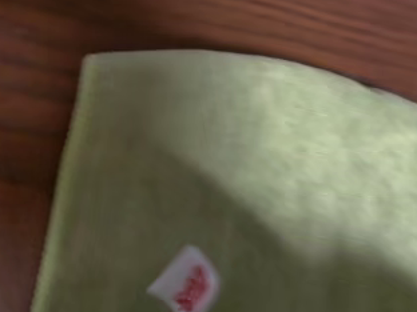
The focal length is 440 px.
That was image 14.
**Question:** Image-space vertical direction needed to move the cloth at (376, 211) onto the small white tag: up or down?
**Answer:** down

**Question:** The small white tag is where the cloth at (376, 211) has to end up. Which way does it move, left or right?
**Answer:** left

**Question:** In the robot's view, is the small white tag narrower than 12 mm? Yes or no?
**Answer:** no

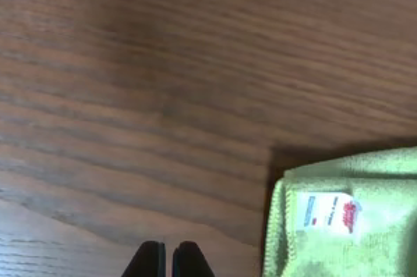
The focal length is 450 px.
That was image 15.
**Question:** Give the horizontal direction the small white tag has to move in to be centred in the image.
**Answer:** left

